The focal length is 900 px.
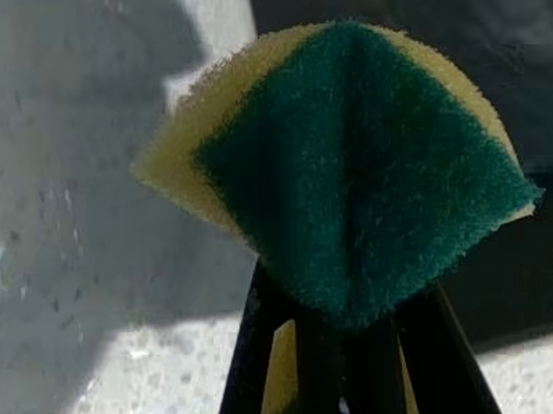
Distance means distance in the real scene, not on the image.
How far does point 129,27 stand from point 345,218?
194mm

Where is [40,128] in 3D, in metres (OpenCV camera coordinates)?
(-0.067, -0.022, 0.255)

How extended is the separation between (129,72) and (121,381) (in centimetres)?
9.1

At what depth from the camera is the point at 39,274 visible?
10.21 inches

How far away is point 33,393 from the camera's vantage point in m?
0.262

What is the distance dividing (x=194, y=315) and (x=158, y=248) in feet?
0.075

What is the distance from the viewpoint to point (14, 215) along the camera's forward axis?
0.840ft

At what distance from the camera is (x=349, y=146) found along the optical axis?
0.077 metres

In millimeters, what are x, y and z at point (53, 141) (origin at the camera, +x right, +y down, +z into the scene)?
(-64, -18, 256)

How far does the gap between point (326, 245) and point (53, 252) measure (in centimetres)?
19.5

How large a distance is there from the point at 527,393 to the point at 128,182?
0.489ft

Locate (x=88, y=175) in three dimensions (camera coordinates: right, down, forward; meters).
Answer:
(-0.055, -0.009, 0.260)

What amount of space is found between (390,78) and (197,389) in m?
0.211

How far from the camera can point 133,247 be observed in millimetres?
264

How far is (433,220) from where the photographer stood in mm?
76

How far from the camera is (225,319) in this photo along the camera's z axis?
27.2 centimetres

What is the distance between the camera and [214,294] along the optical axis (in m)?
0.271

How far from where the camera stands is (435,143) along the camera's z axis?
0.247 feet
